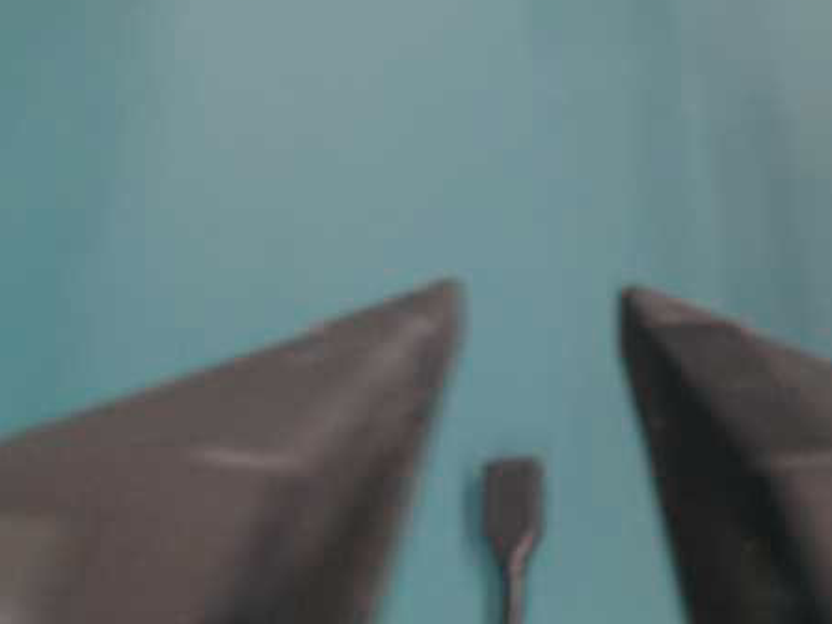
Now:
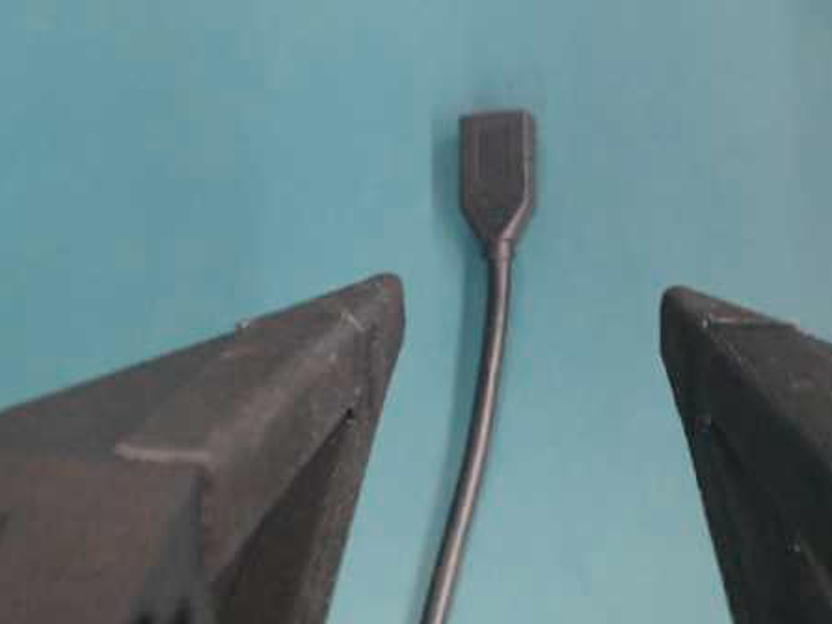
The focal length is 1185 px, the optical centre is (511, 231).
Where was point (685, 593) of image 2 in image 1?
out of view
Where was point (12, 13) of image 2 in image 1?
[149, 361]
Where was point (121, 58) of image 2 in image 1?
hidden
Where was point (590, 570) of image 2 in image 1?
out of view
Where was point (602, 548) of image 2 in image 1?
out of view
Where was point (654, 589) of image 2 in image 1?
out of view
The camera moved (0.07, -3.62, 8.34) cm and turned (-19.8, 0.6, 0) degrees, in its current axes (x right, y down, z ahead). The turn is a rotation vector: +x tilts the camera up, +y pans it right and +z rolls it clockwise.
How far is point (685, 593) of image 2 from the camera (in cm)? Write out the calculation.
Same point in image 1: out of view, so can't triangulate
Estimated depth ≈ 26.0 cm
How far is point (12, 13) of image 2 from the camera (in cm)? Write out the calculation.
Same point in image 1: (149, 361)
Lens distortion: small
Corrected for the turn = (149, 361) rotated by (19.8, -0.6, 0) degrees = (127, -55)
Shift in x = 127 - 12 = 115 px
Pixels from centre = 127 - 511 = -384 px
Depth = (focal length · move right - pixels from centre · move ahead) / shift = (1185 · 0.07 - (-384) · 8.34) / 115 = (82.95 - (-3202.56)) / 115 = 3285.51 / 115 = 28.6 cm
